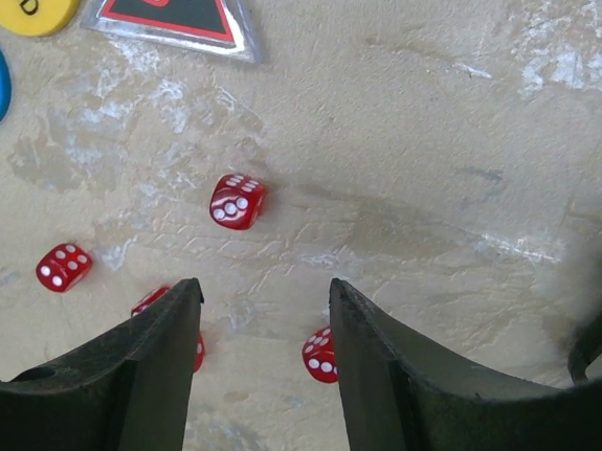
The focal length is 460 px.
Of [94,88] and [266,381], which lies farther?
[266,381]

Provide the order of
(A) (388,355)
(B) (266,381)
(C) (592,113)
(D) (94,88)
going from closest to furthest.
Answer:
1. (A) (388,355)
2. (C) (592,113)
3. (D) (94,88)
4. (B) (266,381)

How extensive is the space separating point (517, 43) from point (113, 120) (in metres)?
0.16

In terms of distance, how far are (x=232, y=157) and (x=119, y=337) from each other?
10.9 cm

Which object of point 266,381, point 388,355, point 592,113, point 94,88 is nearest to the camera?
point 388,355

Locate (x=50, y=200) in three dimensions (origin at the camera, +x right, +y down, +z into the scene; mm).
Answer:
(-120, -12, 209)

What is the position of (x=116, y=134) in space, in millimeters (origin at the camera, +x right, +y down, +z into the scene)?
(-80, -39, 192)

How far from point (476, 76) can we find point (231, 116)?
0.09m

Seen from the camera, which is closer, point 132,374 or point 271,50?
point 132,374

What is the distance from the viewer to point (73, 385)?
6.0 centimetres

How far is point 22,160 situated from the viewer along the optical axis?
20.5 cm

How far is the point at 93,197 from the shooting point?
204 mm

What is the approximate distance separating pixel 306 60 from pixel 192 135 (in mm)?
55

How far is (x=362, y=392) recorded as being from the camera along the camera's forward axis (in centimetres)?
9.9

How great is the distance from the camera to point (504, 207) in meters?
0.17

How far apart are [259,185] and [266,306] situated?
59mm

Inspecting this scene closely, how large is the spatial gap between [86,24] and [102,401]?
160mm

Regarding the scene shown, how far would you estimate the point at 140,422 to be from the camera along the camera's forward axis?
78 mm

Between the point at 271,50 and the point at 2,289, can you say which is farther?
the point at 2,289

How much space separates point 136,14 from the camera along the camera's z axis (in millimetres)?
165

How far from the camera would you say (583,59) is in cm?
15.5

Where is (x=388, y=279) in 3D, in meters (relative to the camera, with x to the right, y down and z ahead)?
(0.036, 0.023, 0.193)

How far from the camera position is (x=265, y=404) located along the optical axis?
0.23m
